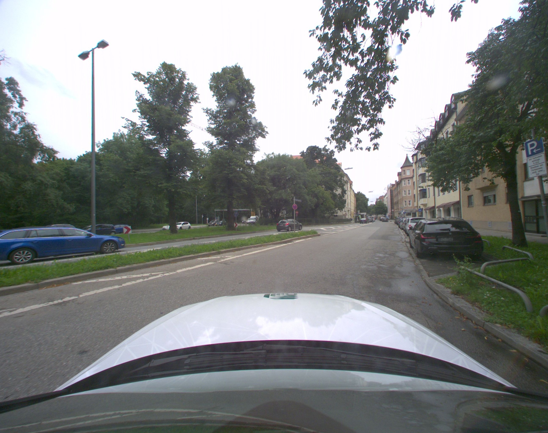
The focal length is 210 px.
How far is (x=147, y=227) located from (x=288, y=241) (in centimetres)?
4672

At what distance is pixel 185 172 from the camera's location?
21.4m

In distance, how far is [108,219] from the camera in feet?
146

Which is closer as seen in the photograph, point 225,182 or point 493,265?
point 493,265

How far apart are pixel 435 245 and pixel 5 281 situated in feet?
37.8

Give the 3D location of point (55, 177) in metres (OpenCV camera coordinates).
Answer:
(-35.22, -5.86, 32.45)

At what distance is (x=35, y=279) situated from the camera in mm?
4676

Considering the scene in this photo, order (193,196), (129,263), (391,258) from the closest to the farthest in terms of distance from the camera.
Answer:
(129,263) → (391,258) → (193,196)

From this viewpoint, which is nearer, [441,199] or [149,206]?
[441,199]

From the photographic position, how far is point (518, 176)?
1483 cm

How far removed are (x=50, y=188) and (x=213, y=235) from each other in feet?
87.3

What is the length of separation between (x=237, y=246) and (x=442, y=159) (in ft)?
34.1

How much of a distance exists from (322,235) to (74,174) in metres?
44.4

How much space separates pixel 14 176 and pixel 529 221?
53.0m

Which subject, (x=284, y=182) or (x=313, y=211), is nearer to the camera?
(x=284, y=182)

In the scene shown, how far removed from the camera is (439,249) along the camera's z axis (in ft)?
22.4

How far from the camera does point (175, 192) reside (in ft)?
70.6

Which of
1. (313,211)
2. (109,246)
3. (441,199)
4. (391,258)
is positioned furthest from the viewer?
(313,211)

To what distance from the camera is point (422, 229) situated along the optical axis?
24.9 feet

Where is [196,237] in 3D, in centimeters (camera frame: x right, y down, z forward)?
(-721, 195, 1809)

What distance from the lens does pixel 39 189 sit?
1095 inches

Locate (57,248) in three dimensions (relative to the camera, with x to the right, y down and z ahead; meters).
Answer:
(-9.47, 1.39, 8.83)

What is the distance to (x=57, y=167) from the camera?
3929 cm
